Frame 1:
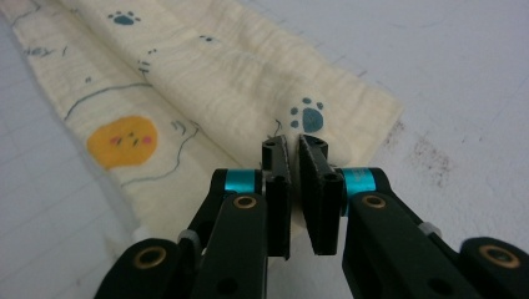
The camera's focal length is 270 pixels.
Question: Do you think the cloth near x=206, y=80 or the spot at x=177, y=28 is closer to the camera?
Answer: The cloth near x=206, y=80

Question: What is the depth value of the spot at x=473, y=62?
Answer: 18.6 cm

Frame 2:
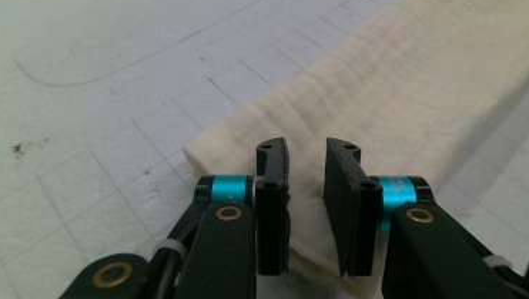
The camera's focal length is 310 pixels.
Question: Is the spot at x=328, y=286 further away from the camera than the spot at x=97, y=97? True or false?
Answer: False

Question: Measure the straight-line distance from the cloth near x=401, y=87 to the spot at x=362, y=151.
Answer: 5.3 cm

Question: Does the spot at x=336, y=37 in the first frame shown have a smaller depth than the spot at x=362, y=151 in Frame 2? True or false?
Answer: False

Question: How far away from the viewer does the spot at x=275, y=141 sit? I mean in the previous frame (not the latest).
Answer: 9.4 cm

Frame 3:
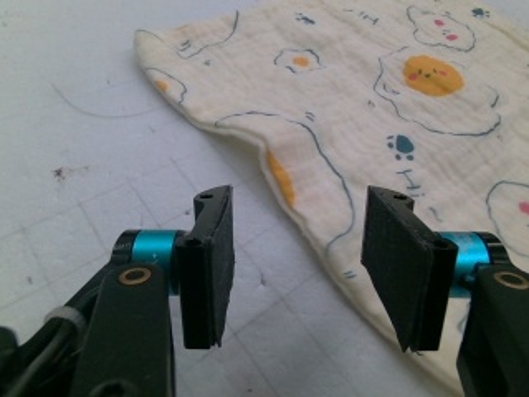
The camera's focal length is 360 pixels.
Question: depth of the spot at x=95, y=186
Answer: 14.0 cm

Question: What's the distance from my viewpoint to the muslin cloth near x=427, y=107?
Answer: 20.7 cm

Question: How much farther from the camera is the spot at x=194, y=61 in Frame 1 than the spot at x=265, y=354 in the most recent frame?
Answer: 3.2 cm

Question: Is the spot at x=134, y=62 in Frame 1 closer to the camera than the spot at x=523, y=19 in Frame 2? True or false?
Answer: True

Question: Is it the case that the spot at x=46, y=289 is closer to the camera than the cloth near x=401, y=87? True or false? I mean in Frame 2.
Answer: True

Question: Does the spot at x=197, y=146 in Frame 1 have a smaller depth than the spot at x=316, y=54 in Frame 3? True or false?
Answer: True

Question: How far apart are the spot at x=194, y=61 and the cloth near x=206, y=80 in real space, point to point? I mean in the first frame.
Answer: 2.1 cm

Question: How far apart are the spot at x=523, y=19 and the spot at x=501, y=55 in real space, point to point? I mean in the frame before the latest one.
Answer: 4.3 cm

